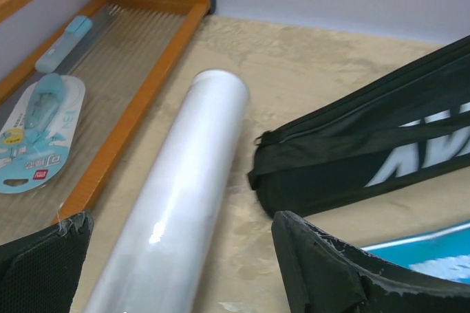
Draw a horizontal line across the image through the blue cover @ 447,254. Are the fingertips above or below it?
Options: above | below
above

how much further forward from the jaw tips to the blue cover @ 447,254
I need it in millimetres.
16 millimetres

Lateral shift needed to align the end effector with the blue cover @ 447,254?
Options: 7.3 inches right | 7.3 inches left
7.3 inches right

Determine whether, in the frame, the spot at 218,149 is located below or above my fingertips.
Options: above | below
above

